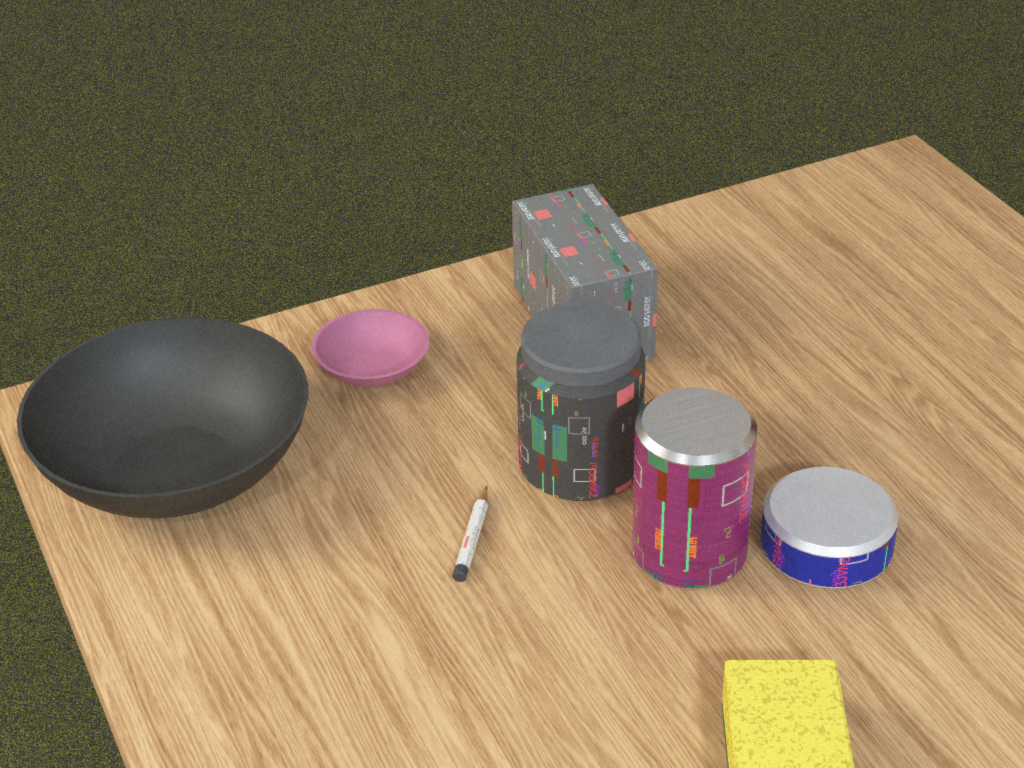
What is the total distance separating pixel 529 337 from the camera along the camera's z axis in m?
1.159

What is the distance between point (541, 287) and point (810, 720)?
44.5 cm

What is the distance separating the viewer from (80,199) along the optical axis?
2807 mm

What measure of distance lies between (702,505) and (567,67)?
2.127 m

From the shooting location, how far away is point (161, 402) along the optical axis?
4.187ft

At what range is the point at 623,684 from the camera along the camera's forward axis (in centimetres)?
107.0

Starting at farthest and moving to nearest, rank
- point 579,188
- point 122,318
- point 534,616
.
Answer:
point 122,318 → point 579,188 → point 534,616

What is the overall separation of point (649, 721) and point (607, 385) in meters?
0.219

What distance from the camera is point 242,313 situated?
100.59 inches

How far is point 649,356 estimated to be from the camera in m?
1.321

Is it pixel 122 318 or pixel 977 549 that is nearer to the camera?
pixel 977 549

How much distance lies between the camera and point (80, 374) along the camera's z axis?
1.255 m

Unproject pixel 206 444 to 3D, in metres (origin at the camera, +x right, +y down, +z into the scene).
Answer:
(-0.213, 0.042, 1.250)

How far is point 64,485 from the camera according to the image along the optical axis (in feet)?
3.742

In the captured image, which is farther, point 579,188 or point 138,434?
point 579,188

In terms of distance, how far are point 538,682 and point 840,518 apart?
0.220 meters

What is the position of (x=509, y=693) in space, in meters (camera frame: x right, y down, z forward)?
(-0.001, 0.184, 1.066)

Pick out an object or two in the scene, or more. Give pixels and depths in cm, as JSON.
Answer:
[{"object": "can", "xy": [693, 487], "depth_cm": 107.5}]
